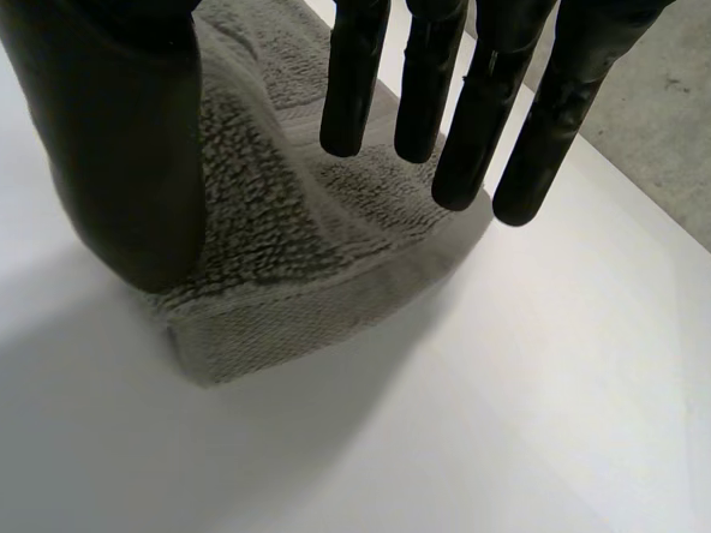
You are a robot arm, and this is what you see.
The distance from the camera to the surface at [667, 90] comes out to 548 millimetres.
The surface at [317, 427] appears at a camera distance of 143 millimetres.
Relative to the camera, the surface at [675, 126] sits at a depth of 559 millimetres.
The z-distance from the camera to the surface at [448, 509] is 153 millimetres.
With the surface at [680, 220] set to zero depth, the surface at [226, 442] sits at -468 millimetres.
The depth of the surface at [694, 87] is 533 millimetres.
